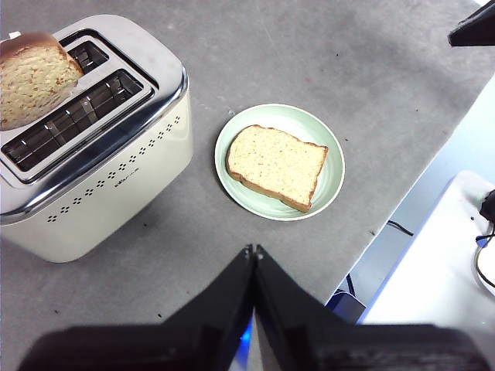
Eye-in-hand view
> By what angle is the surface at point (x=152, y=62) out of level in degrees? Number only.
2
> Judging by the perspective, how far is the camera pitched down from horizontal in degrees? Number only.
65
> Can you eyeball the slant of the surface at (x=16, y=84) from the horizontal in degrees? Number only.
85
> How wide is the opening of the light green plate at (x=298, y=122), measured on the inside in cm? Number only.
19
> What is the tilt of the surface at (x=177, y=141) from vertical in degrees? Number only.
1
